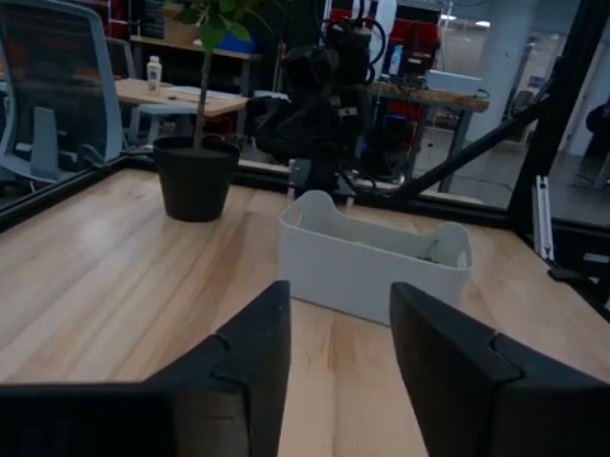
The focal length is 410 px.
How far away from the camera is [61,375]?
295 millimetres

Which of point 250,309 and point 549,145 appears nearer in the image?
point 250,309

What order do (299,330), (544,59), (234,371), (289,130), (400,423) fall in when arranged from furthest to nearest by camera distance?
(544,59) → (289,130) → (299,330) → (400,423) → (234,371)

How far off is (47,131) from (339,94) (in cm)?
153.3

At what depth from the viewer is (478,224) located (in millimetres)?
789

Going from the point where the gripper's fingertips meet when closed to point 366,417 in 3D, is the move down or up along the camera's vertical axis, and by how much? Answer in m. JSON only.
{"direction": "down", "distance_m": 0.120}

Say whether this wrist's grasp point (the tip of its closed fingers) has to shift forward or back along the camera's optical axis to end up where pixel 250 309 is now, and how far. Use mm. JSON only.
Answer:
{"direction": "back", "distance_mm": 22}

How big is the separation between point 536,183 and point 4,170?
1.90 meters

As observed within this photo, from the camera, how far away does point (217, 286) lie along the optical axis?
43.4 cm

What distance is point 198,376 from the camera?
5.9 cm

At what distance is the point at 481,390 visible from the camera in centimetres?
6.3

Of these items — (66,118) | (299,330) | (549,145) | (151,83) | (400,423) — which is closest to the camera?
(400,423)

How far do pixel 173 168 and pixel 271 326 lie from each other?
19.70 inches

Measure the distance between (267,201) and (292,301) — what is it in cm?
29.9

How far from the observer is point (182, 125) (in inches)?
80.65

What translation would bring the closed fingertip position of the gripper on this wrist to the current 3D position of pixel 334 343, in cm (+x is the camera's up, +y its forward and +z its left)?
(-8.5, 26.6, -1.7)

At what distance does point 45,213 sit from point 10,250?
106 mm

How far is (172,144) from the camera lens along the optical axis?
61.5 centimetres

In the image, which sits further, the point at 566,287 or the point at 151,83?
the point at 151,83

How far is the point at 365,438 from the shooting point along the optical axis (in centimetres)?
28.5

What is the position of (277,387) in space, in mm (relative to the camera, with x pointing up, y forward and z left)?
(-33, 84, 6)

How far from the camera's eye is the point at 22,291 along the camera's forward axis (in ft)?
1.23

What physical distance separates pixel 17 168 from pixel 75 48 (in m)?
0.54

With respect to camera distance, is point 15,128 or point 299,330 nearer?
point 299,330

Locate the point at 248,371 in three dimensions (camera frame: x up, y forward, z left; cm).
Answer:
(-2.1, 6.1, 0.8)

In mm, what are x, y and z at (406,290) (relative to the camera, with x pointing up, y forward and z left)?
(-15, 100, -24)

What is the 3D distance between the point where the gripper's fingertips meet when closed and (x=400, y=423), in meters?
0.24
